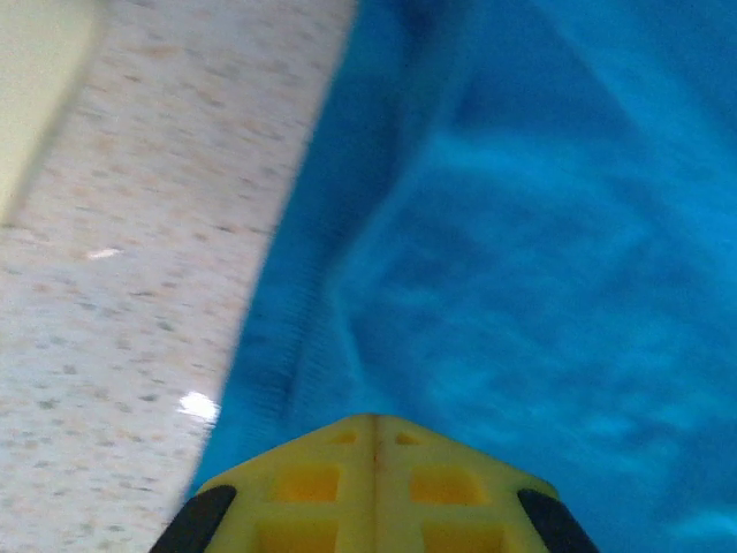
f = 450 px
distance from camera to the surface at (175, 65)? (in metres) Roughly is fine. About 0.14 metres from the camera.
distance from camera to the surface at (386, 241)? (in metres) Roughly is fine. About 0.14 metres from the camera.
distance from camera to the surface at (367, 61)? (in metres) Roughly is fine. About 0.13 metres from the camera.
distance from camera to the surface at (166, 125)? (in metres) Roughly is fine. About 0.14 metres from the camera.
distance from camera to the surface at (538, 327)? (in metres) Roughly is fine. About 0.14 metres from the camera.
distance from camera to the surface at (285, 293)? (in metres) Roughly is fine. About 0.14 metres from the camera.
